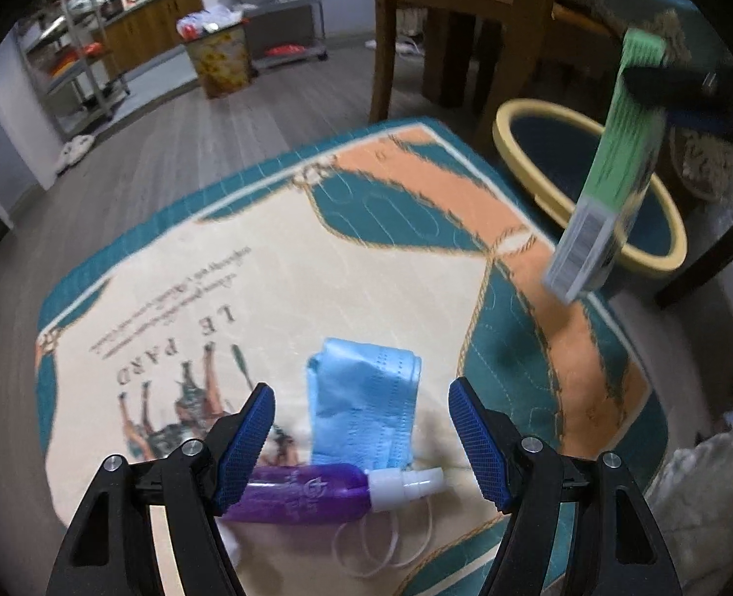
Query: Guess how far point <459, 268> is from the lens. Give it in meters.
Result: That's 0.200 meters.
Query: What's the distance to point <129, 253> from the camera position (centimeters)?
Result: 21.2 centimeters or so.
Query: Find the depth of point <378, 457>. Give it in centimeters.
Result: 13.8 centimeters.
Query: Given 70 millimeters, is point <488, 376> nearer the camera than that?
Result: Nope.
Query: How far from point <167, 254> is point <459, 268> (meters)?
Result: approx 0.232 meters
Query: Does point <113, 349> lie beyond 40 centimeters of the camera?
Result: Nope.
